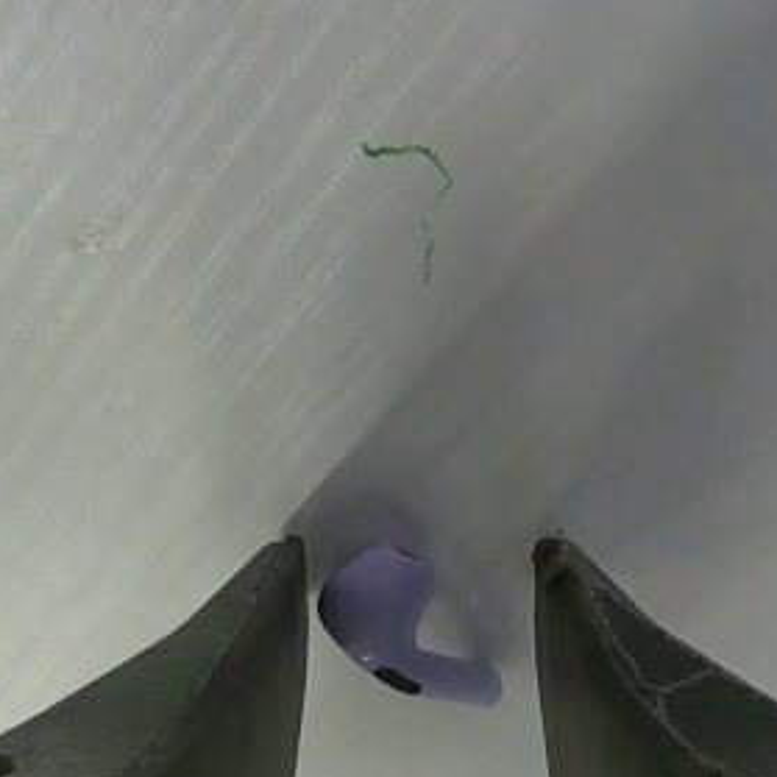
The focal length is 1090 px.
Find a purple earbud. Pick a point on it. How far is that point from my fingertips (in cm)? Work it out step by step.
Where the fingertips would meet: at (420, 561), depth ≈ 14.9 cm
Purple earbud: at (374, 600), depth ≈ 14.4 cm
Ahead = object depth - fingertip depth = 14.4 - 14.9 = -0.5 cm
Right of the fingertips ≈ -0.6 cm
Down from the fingertips ≈ 0.5 cm
Straight-line distance = √(ahead² + right² + down²) = √((-0.5)² + (-0.6)² + 0.5²) = 0.9 cm
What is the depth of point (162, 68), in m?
0.12
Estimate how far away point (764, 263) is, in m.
0.13
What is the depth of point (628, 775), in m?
0.08
